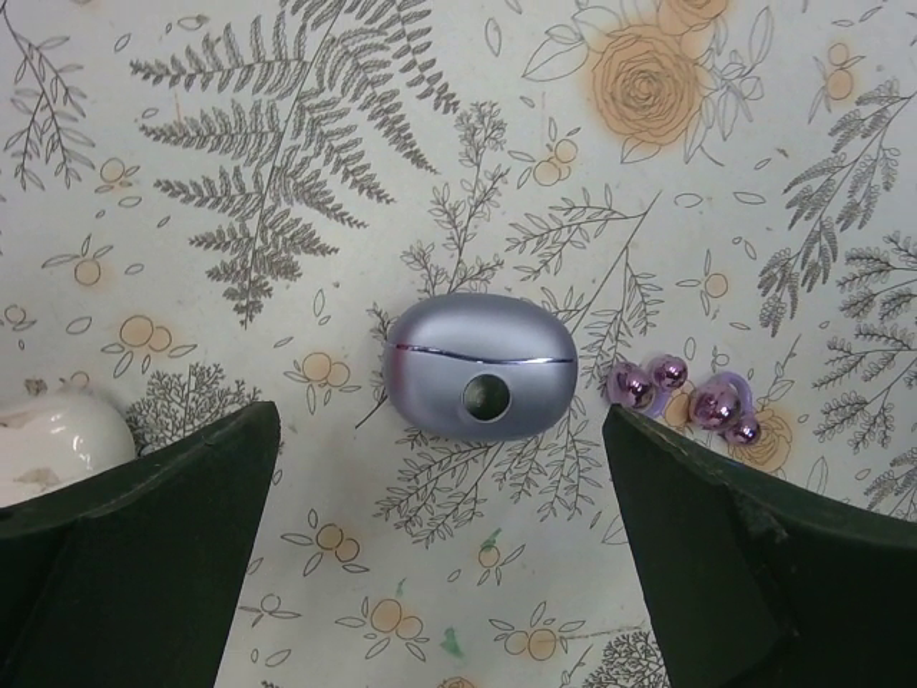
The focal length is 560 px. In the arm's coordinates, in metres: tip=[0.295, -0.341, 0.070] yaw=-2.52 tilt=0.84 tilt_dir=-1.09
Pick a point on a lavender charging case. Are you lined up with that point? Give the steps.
Lavender charging case: pixel (479, 366)
Spot straight below the gripper: (431, 404)
Error right in the picture ≈ 0.015 m
Error up in the picture ≈ 0.012 m
Picture right, in the arm's axes = (cos(yaw), sin(yaw)) = (cos(-2.52), sin(-2.52)) = (-0.813, -0.582)
Picture up, in the arm's axes = (-sin(yaw), cos(yaw)) = (0.582, -0.813)
Move = error right × picture right + error up × picture up = 0.015 × (-0.813, -0.582) + 0.012 × (0.582, -0.813) = (-0.005, -0.018) m
New position = tip + move = (0.295, -0.341) + (-0.005, -0.018) = (0.290, -0.359) m
Length of the move = √((-0.005)² + (-0.018)²) = 0.019 m
Lined up (within 0.02 m)? 0.019 < 0.02, so yes
